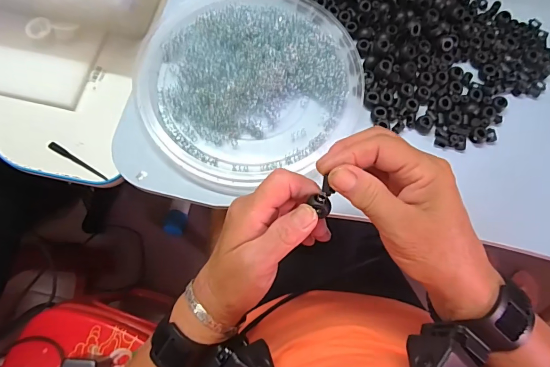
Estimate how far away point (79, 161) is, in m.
0.454
